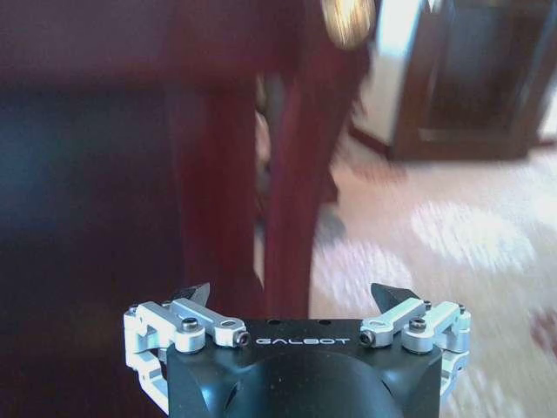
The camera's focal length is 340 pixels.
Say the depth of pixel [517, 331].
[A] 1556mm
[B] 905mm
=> [B] 905mm
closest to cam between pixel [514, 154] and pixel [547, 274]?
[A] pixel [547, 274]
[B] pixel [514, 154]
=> [A] pixel [547, 274]
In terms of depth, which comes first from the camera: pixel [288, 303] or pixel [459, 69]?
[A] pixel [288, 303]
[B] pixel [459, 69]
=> [A] pixel [288, 303]
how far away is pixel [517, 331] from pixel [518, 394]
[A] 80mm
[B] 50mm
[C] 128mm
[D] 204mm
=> [D] 204mm
